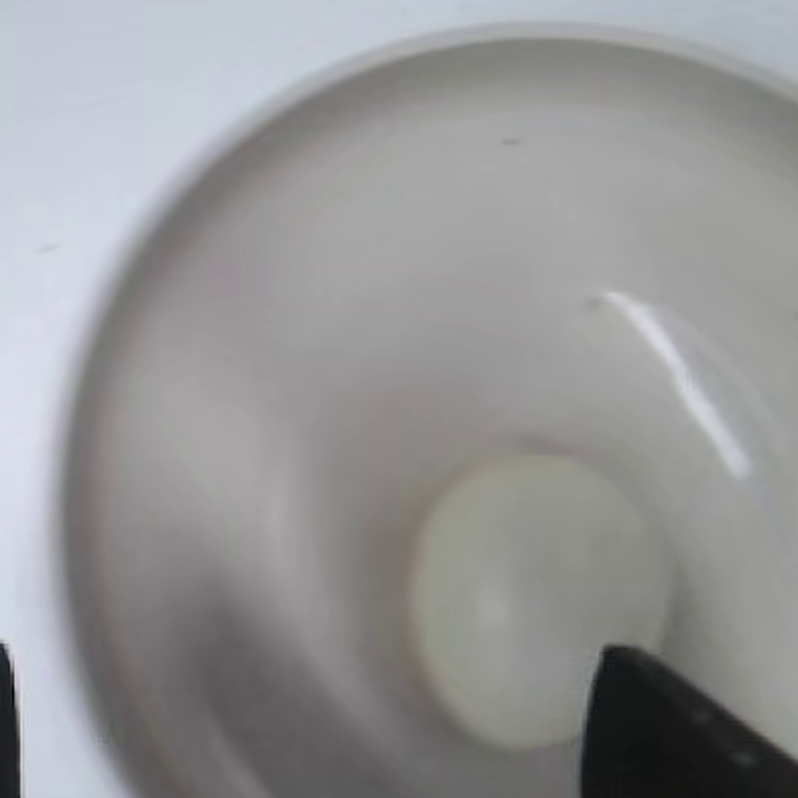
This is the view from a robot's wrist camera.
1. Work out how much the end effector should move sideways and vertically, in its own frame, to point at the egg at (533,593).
54 mm to the right and 35 mm down
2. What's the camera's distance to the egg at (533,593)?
225 mm
